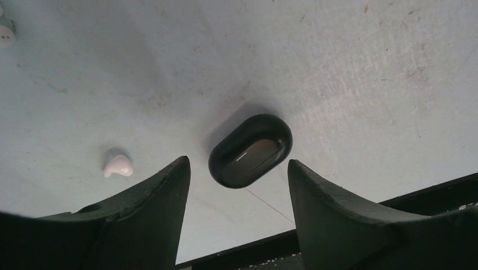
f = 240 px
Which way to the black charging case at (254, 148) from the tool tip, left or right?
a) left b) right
b)
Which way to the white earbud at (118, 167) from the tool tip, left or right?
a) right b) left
b)
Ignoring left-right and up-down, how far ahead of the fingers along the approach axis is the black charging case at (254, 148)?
1.4 cm
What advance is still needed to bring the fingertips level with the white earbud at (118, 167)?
1.8 cm
